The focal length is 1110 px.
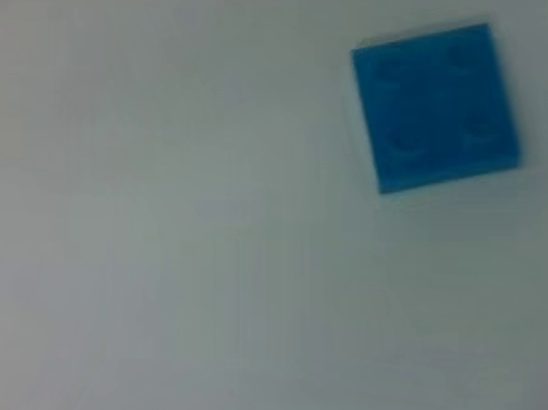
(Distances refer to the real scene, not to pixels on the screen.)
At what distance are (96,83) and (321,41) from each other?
0.053 metres

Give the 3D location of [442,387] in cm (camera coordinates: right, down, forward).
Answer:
(3.5, 3.8, 22.9)

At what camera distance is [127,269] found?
244mm

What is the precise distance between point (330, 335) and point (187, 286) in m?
0.033

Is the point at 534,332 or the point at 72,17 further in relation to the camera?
the point at 72,17

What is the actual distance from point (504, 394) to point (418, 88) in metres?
0.069

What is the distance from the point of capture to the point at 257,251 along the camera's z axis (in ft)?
0.794

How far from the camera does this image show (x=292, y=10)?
0.259 metres

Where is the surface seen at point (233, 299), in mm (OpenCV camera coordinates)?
(-9, 20, 240)

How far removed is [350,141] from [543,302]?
5.5 centimetres

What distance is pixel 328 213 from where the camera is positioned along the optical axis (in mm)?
243

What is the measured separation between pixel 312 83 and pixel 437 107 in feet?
0.099

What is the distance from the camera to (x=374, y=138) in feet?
0.787

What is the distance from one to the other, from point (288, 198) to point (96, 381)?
2.23 inches

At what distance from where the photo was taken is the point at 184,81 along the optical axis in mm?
257

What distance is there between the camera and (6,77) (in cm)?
26.2

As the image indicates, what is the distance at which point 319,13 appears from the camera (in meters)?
0.258

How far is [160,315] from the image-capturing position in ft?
0.788

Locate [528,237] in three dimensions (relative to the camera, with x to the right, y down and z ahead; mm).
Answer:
(55, 7, 236)
